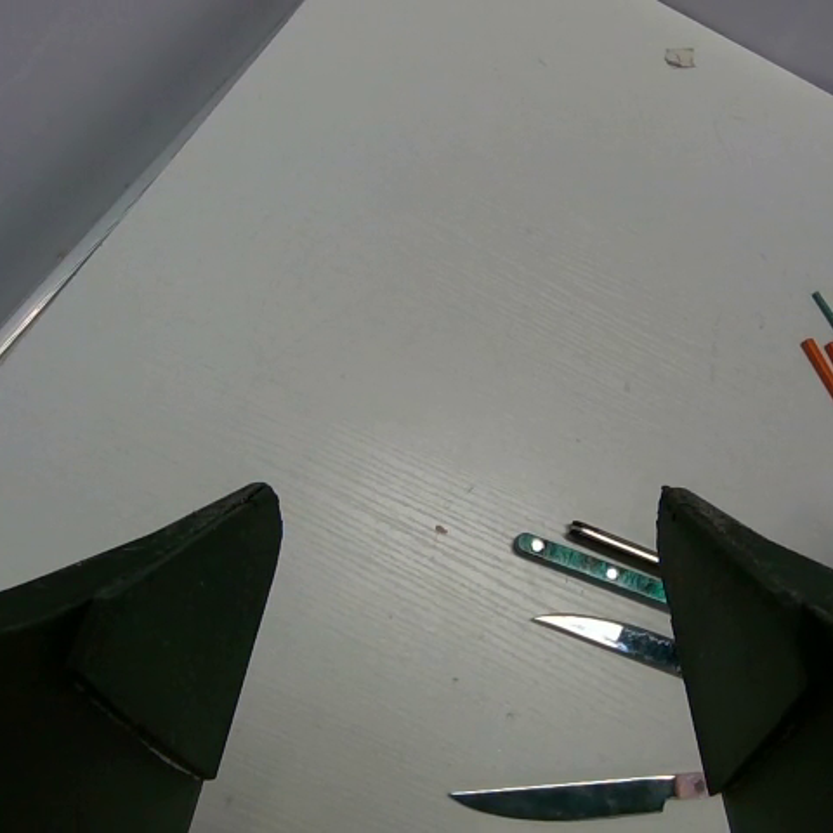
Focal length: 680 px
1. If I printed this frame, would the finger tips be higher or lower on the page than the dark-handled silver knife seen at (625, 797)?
higher
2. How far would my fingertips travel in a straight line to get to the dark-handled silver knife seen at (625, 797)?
about 28.2 centimetres
